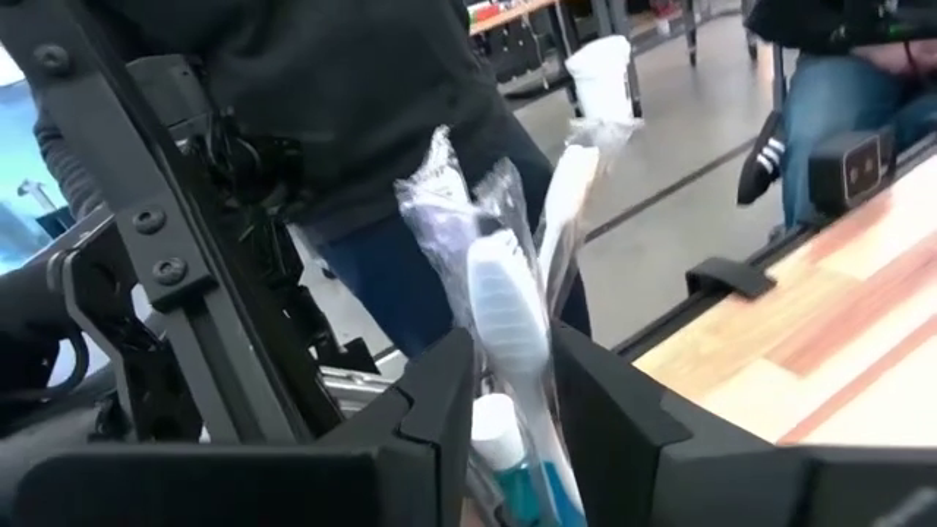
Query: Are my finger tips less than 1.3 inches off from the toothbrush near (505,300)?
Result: Yes
